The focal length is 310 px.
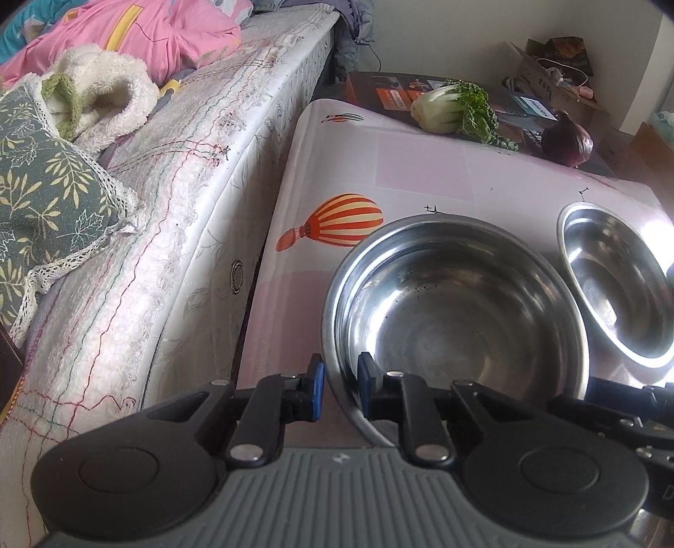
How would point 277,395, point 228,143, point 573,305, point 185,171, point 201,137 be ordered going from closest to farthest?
point 277,395
point 573,305
point 185,171
point 201,137
point 228,143

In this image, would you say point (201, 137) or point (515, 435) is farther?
point (201, 137)

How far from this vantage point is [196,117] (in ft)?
0.893

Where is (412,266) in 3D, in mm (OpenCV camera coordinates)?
(46, -14, 194)

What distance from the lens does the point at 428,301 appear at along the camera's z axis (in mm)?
196

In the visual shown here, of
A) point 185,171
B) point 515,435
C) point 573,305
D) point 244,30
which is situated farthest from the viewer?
point 244,30

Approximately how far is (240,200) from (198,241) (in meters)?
0.125

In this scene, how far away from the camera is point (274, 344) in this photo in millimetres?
216

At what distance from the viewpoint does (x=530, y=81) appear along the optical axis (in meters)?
1.152

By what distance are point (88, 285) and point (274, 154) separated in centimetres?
41.5

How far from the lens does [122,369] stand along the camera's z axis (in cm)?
14.6

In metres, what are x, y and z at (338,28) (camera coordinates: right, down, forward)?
(-0.004, -1.112, 1.008)

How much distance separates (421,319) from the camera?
0.192 meters

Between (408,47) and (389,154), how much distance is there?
147.1cm

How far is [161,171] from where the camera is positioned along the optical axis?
218 millimetres

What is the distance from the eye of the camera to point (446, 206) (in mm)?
277

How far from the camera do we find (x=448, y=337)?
0.188 metres

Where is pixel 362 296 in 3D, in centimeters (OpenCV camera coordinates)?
(1.3, 0.5, 18.1)

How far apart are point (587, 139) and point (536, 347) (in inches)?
17.62

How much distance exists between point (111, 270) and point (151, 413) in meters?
0.143

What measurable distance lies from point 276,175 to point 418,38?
1373 millimetres

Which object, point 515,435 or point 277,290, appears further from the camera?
point 277,290

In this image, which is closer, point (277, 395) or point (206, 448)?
point (206, 448)
